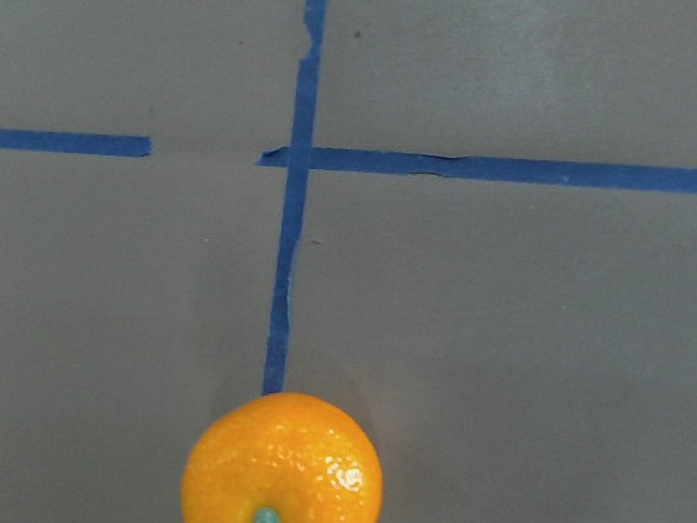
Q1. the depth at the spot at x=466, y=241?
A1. 24.4cm

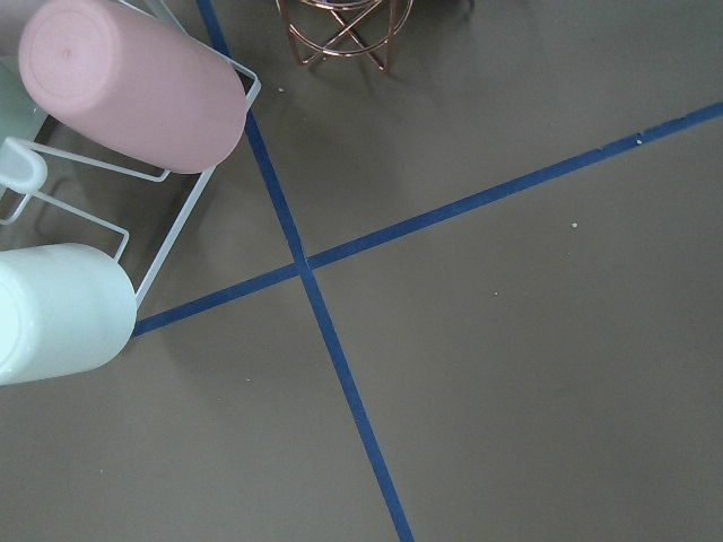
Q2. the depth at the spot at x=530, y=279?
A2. 38.4cm

